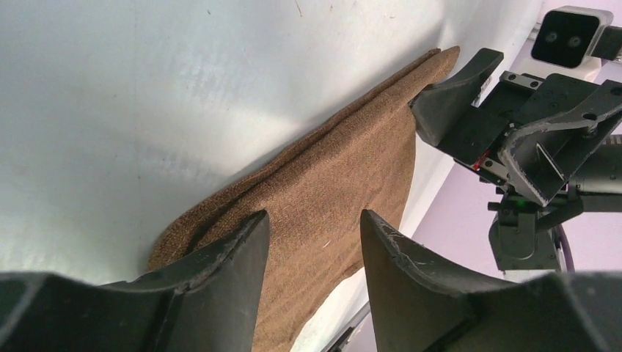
[INFO] deeper of the surface at column 382, row 102 and the surface at column 241, row 245: surface at column 382, row 102
[INFO] true distance the surface at column 224, row 273 to the surface at column 214, row 218 (cm): 4.3
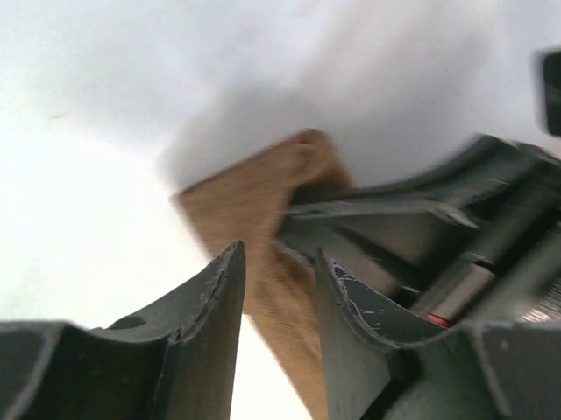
[INFO] deeper of the surface at column 67, row 26 and the surface at column 553, row 115: surface at column 553, row 115
[INFO] true distance the surface at column 281, row 257 to the surface at column 301, row 24 (cm): 11.5
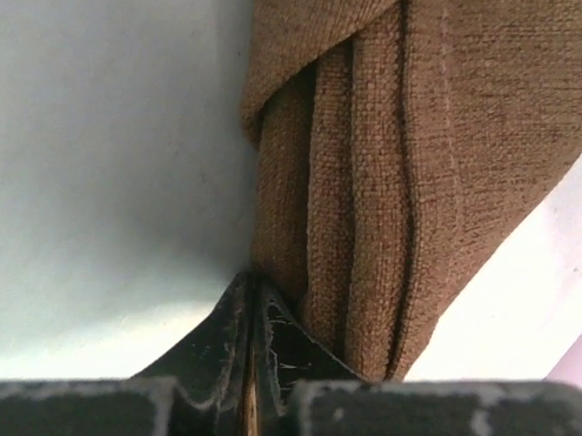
[INFO] deeper of the surface at column 472, row 357 and the surface at column 385, row 228: surface at column 472, row 357
[INFO] true distance the surface at column 168, row 359 to the surface at column 182, row 41 (cm): 6.0
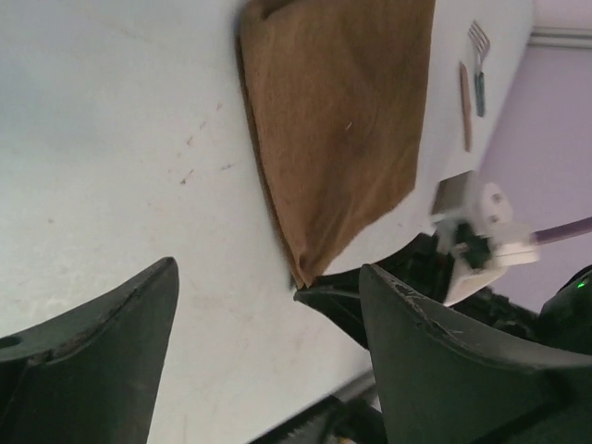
[INFO] deeper of the surface at column 500, row 183 and the surface at column 477, row 237: surface at column 500, row 183
[INFO] true distance the surface at column 500, row 183 to the surface at column 42, row 138 (cm): 88.7
